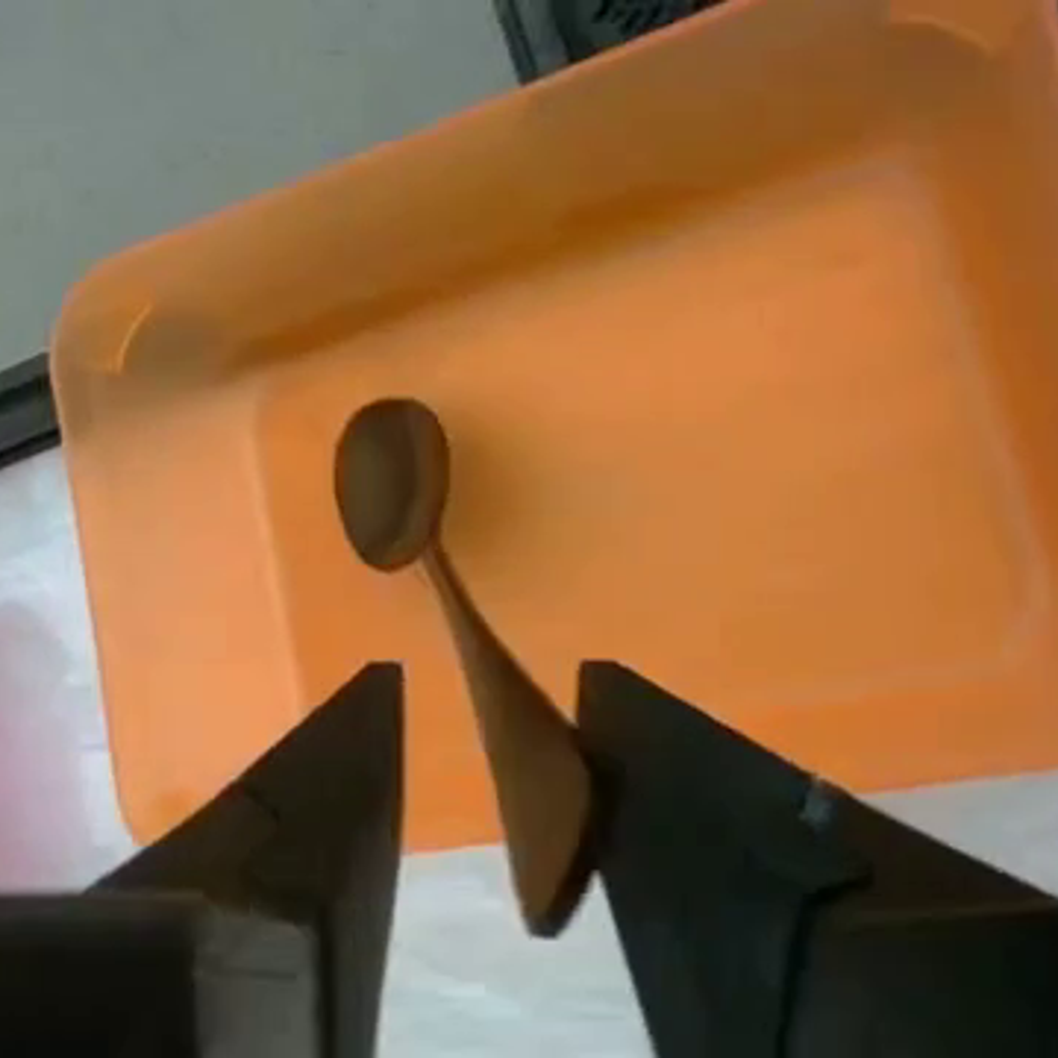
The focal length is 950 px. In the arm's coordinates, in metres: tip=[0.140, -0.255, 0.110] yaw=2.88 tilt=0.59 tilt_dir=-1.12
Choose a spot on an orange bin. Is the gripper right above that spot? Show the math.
Orange bin: at (921, 383)
Where the gripper would land: (644, 652)
Gap right in the picture ≈ 0.057 m
Gap up in the picture ≈ 0.057 m
Picture right, in the arm's axes = (cos(yaw), sin(yaw)) = (cos(2.88), sin(2.88)) = (-0.966, 0.259)
Picture up, in the arm's axes = (-sin(yaw), cos(yaw)) = (-0.259, -0.966)
Move = gap right * picture right + gap up * picture up = 0.057 * (-0.966, 0.259) + 0.057 * (-0.259, -0.966) = (-0.070, -0.040) m
Target = tip + move = (0.140, -0.255) + (-0.070, -0.040) = (0.070, -0.295) m
Distance to move = sqrt((-0.070)^2 + (-0.040)^2) = 0.081 m
Lined up (within 0.02 m)? 0.081 >= 0.02, so no
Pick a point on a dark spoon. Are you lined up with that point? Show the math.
Dark spoon: at (398, 483)
Where the gripper would land: (644, 652)
Gap right in the picture ≈ -0.052 m
Gap up in the picture ≈ 0.038 m
Picture right, in the arm's axes = (cos(yaw), sin(yaw)) = (cos(2.88), sin(2.88)) = (-0.966, 0.259)
Picture up, in the arm's axes = (-sin(yaw), cos(yaw)) = (-0.259, -0.966)
Move = gap right * picture right + gap up * picture up = -0.052 * (-0.966, 0.259) + 0.038 * (-0.259, -0.966) = (0.040, -0.050) m
Target = tip + move = (0.140, -0.255) + (0.040, -0.050) = (0.180, -0.305) m
Distance to move = sqrt(0.040^2 + (-0.050)^2) = 0.064 m
Lined up (within 0.02 m)? 0.064 >= 0.02, so no
